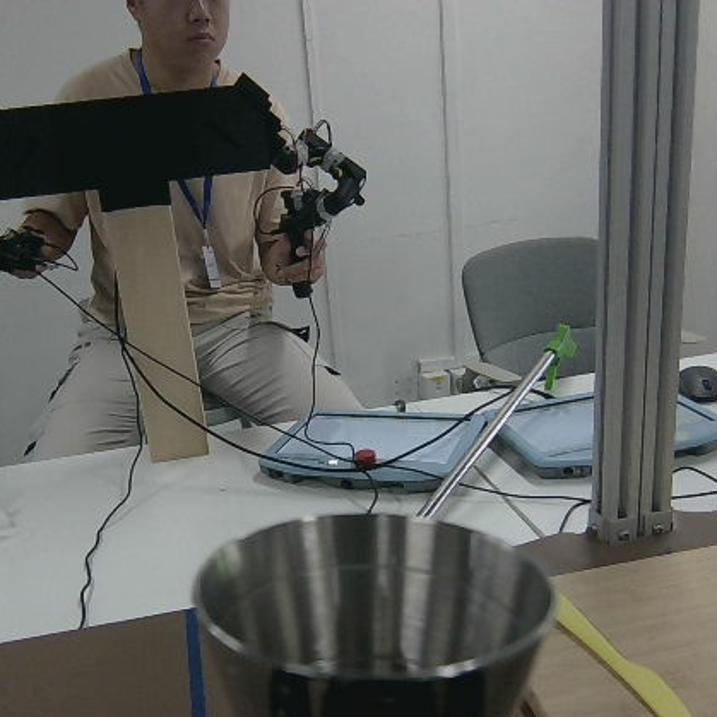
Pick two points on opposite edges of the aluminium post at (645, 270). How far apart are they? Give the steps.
Actual size ≈ 6.9 cm
Edges: (600, 269), (684, 272)
Size in the image = √((684 − 600)² + (272 − 269)²) = 84 px
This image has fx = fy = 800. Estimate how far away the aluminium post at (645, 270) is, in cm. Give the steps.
Distance from the camera = focal length × actual size / size in the image = 800 × 6.9 / 84 = 65.7 cm
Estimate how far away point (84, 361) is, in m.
1.59
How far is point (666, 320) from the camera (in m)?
0.65
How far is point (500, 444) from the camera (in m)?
1.19
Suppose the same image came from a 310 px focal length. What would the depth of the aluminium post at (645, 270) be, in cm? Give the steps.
Distance from the camera = focal length × actual size / size in the image = 310 × 6.9 / 84 = 25.5 cm
